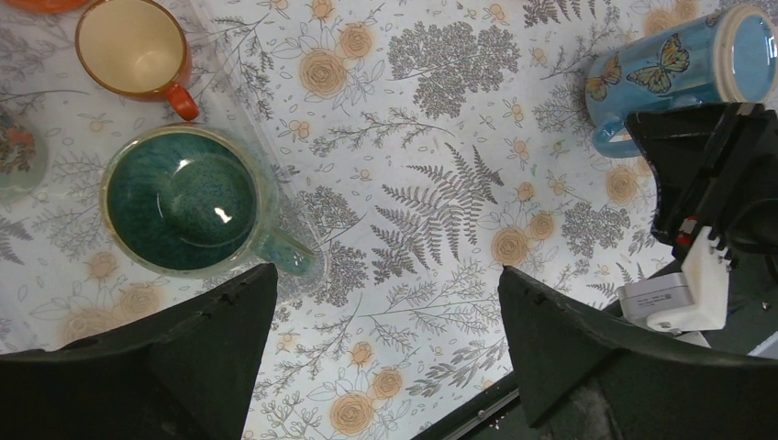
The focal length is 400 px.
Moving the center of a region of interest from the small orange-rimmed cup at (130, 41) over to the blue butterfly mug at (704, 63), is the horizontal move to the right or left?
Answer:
right
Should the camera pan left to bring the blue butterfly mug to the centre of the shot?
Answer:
no
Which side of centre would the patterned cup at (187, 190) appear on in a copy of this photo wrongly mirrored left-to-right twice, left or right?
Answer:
left
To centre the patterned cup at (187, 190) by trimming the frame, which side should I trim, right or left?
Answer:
right
